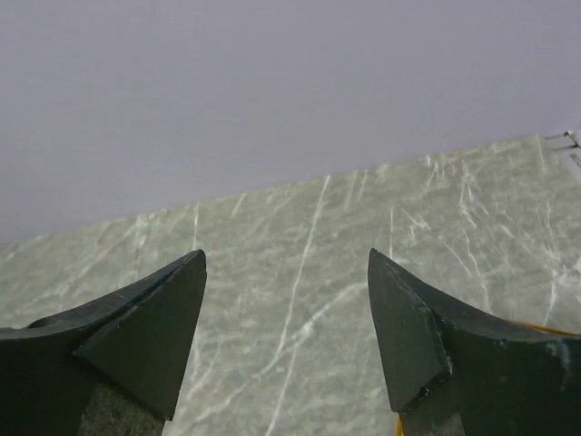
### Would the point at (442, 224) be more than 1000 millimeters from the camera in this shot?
No.

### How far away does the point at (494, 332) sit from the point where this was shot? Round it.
7 centimeters.

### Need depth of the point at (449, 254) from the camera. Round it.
44 centimeters.

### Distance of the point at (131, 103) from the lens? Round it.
52 centimeters.

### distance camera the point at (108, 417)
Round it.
8 centimeters.

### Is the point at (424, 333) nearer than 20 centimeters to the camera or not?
Yes.

